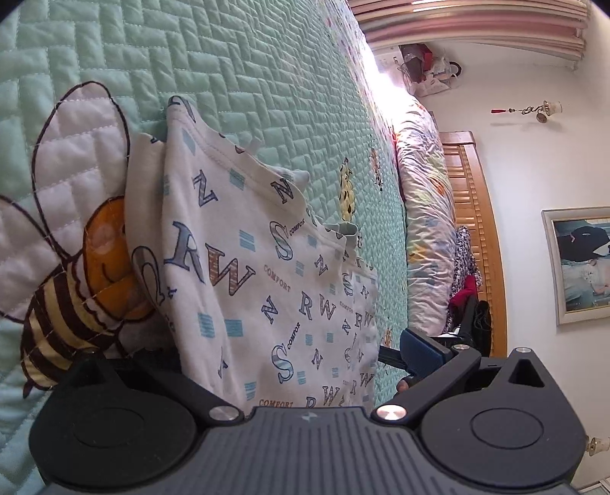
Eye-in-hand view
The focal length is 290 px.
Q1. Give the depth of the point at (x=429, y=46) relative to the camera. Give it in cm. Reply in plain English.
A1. Maybe 162.7cm.

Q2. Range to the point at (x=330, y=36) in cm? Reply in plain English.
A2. I'd estimate 40.6cm.

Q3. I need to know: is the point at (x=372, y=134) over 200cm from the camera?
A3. no

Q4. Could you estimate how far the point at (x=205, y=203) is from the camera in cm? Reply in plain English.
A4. That's 12.8cm.

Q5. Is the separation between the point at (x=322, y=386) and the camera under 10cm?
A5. no

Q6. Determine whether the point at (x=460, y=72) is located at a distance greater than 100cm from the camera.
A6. yes

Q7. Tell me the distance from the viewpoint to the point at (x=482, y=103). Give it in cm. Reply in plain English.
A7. About 168.9cm from the camera.

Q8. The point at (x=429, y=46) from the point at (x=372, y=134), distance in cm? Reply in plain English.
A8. Roughly 189.7cm.

